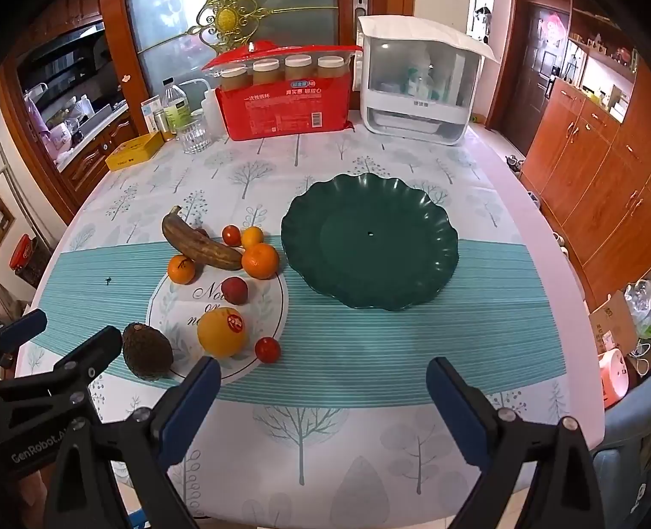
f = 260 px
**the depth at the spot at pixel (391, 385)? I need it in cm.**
24.7

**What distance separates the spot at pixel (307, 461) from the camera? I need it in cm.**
20.2

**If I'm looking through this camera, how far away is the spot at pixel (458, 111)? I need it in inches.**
17.8

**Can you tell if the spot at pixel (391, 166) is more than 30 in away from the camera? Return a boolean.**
False

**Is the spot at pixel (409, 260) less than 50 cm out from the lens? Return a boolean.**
True

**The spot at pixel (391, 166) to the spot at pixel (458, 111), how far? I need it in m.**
0.225

